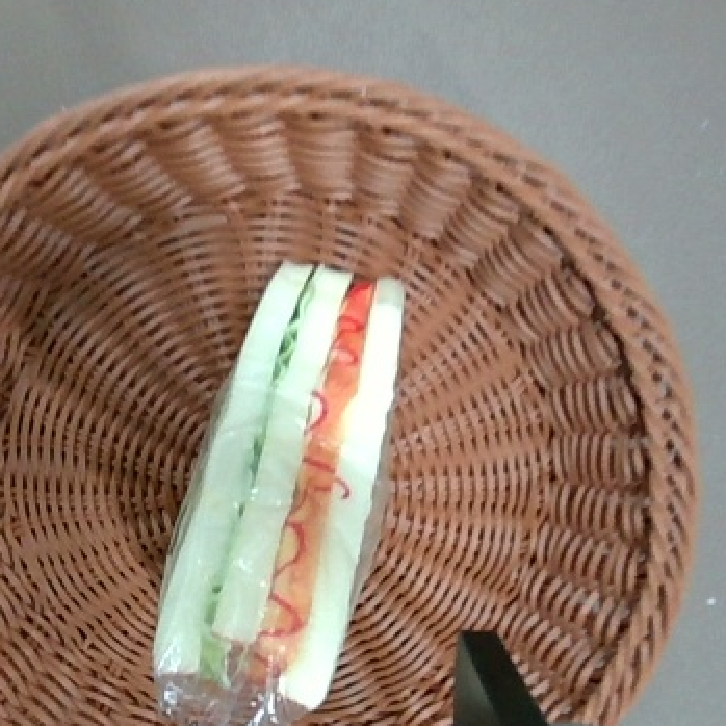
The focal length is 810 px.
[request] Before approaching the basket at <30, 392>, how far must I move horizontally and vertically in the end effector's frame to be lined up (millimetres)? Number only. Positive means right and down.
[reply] -87, -23
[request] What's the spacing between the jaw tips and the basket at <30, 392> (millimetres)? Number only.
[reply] 183
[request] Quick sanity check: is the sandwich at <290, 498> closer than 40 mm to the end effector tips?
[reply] no
